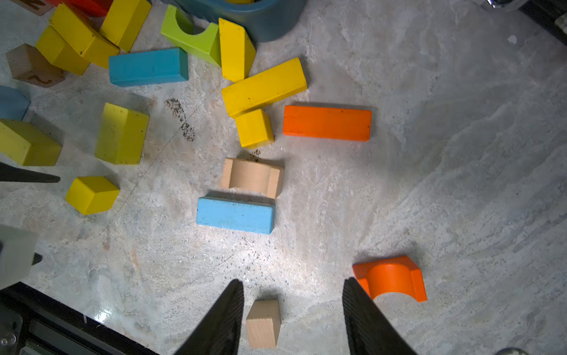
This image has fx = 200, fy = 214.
If you number the objects in this photo along a horizontal line so that the lime-green arch block at (201, 45) gets a larger number than the orange arch, do you start counting from the left or right?
a: right b: left
=> a
Which way should a wrist camera swing, right or left, to re-center its view from the plain wooden cube at (262, 319) to the orange arch?
a: left b: right
=> b
Viewed from the camera, which direction does the red block at (97, 11) move if it trades places with the lime-green arch block at (201, 45): left or right?
a: right b: left
=> a
Sweeping the red block at (97, 11) closer to the plain wooden cube at (262, 319): fingers go on which side of the red block at (97, 11), left or right, in the camera view?
a: left b: right
=> a
